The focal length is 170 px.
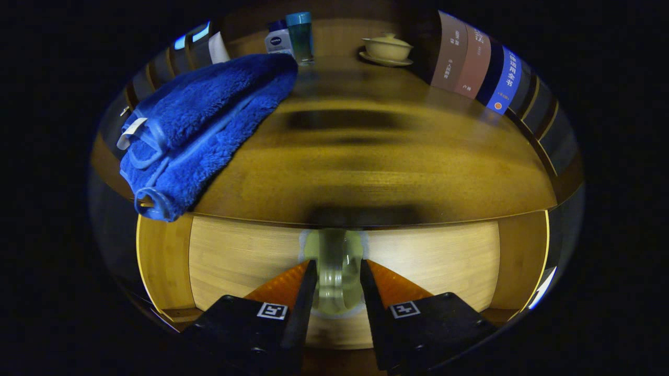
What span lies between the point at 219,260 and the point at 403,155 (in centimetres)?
25.2

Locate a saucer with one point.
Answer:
(388, 62)

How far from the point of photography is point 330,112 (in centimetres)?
11.1

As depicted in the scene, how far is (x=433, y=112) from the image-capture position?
0.370ft

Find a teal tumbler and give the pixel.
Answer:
(300,34)

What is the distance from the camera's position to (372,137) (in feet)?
0.318

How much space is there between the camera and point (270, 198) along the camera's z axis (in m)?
0.081

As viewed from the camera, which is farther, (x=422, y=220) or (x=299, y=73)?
(x=299, y=73)

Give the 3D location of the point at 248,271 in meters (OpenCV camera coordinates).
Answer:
(-0.111, 0.108, 0.170)

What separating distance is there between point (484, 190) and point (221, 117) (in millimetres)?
177

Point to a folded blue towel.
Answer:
(204, 125)

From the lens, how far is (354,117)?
10.6 centimetres

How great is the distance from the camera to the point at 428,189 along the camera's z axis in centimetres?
8.0

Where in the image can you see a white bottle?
[278,39]

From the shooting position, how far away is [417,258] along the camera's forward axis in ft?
0.554

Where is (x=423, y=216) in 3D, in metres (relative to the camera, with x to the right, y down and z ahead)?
(0.040, 0.012, 0.073)

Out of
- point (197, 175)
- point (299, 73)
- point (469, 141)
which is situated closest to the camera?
point (197, 175)

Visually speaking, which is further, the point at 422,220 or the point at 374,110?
the point at 374,110

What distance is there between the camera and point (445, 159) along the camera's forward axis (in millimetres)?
89

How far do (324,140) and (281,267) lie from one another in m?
0.162

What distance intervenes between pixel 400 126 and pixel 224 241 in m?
0.248
